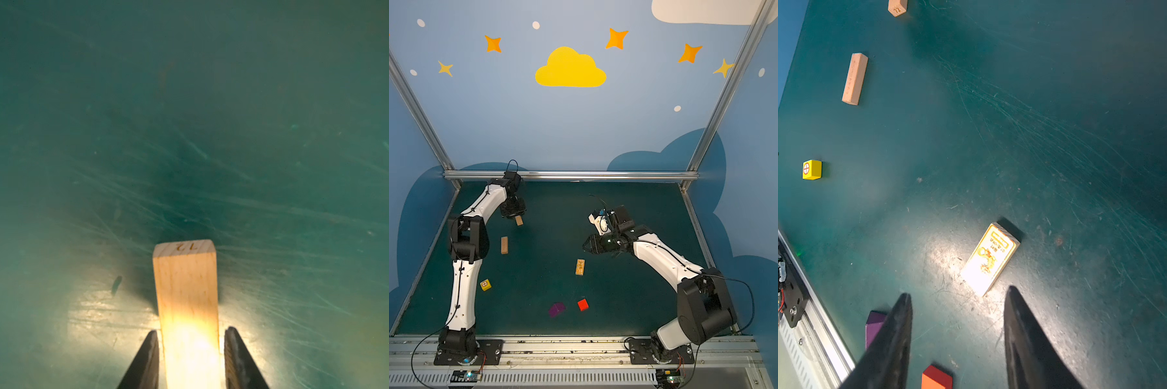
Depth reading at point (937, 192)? It's about 25.7 centimetres away.
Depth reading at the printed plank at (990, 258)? It's about 21.1 centimetres away.
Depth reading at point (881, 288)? It's about 29.1 centimetres away.
